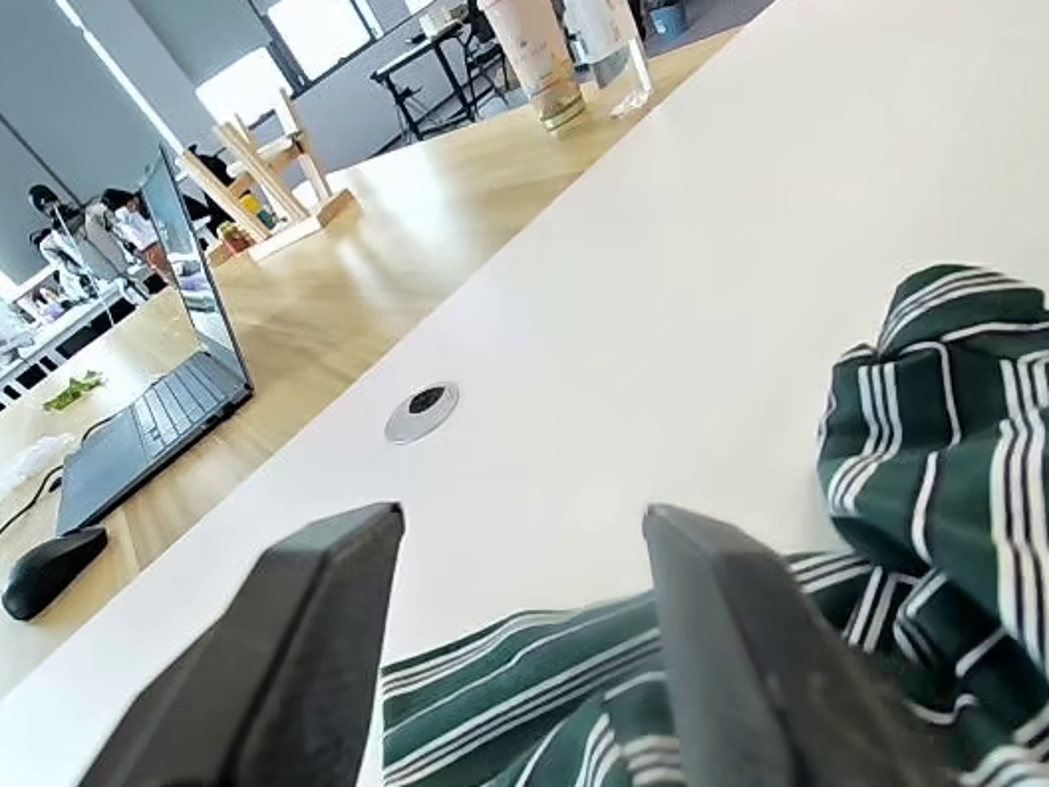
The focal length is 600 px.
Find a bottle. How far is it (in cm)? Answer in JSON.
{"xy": [597, 10], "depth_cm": 60.3}
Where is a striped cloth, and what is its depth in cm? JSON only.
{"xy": [499, 760], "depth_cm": 19.3}
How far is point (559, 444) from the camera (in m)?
0.295
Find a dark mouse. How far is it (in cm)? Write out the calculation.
Pixel: (48, 567)
Edge pixels: (34, 548), (69, 584)
Apparent size = √((69 - 34)² + (584 - 548)²) = 50 px
Real size ≈ 4.4 cm
Distance = focal length × real size / apparent size = 600 × 4.4 / 50 = 52.8 cm
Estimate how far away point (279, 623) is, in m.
0.066
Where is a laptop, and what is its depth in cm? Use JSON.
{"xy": [185, 402], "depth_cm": 67.2}
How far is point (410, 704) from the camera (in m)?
0.225
